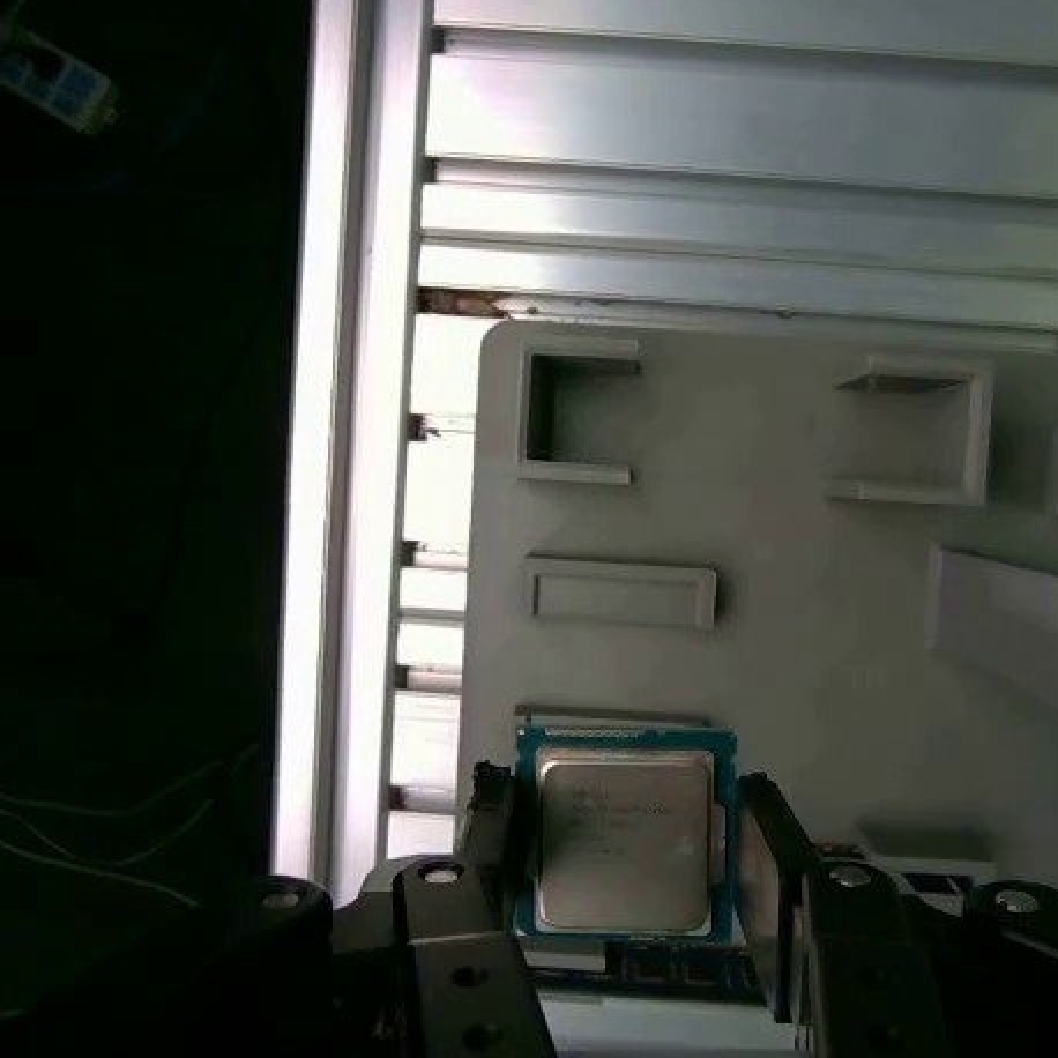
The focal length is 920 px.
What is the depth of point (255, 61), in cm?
109.4
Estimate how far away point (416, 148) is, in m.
0.282
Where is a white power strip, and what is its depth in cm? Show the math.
Position in the image: (79, 98)
Edges: (7, 90), (38, 38)
Apparent span = √((38 − 7)² + (90 − 38)²) = 61 px
Actual span ≈ 7.1 cm
Depth = focal length × actual span / apparent span = 920 × 7.1 / 61 = 107.1 cm
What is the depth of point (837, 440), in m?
0.277
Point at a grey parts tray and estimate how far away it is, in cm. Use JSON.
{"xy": [763, 613], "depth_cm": 28.1}
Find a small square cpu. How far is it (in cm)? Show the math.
Position in the image: (634, 802)
Edges: (624, 936), (627, 730)
Apparent span = √((627 − 624)² + (936 − 730)²) = 206 px
Actual span ≈ 3.5 cm
Depth = focal length × actual span / apparent span = 920 × 3.5 / 206 = 15.6 cm
